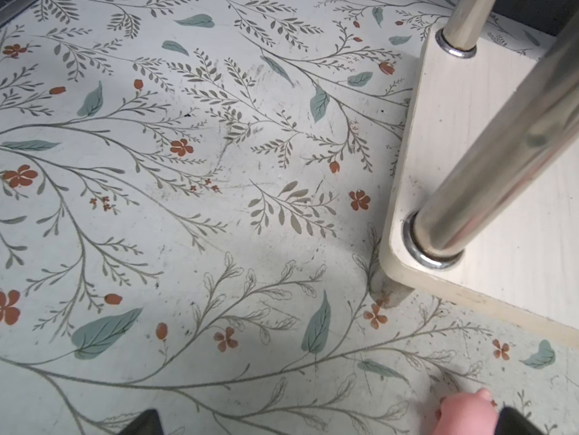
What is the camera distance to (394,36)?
345 millimetres

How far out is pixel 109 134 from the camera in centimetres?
24.2

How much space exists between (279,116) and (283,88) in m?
0.030

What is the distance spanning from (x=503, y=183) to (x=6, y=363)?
224 mm

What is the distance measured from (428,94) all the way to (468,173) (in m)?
0.111

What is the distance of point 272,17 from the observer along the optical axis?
1.088ft

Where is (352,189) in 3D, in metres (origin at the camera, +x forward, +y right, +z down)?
(0.242, 0.047, -0.019)

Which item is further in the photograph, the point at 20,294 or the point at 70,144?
the point at 70,144

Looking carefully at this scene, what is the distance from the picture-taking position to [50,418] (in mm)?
161

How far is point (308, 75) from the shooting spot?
0.297 m

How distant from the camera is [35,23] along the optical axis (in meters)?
0.285

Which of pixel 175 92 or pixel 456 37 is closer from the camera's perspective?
pixel 456 37

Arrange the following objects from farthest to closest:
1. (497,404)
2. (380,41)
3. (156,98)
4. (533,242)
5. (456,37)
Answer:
(380,41) > (156,98) > (456,37) > (497,404) > (533,242)

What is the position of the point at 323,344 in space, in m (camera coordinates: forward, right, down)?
(0.186, 0.020, 0.067)

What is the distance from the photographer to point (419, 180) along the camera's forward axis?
0.167 meters

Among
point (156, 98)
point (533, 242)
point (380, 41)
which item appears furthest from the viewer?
point (380, 41)

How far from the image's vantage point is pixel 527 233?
0.159m

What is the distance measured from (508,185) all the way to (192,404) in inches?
6.49

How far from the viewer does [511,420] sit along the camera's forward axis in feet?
0.259

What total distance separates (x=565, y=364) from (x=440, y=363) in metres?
0.089

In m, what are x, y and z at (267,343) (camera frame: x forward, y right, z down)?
(0.185, -0.011, 0.065)

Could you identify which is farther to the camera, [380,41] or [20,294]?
[380,41]

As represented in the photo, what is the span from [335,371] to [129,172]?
0.564ft
